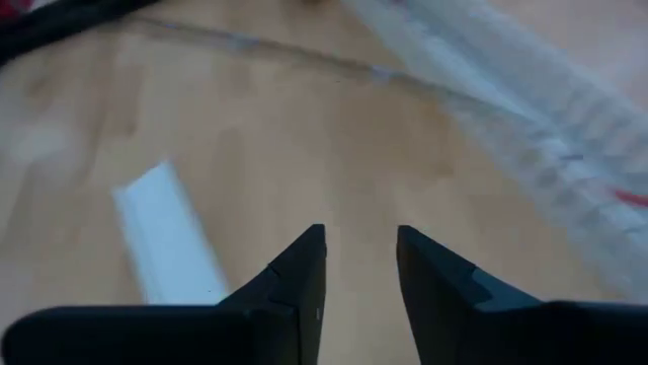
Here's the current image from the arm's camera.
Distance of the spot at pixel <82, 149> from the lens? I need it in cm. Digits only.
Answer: 33.9
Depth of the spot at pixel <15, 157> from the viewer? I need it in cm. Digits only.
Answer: 35.9
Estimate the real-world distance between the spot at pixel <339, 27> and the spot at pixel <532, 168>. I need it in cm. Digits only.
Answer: 22.9
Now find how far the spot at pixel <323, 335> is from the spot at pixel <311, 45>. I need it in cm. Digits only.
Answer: 27.0
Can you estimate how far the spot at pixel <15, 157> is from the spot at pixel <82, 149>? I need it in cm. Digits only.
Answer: 9.1
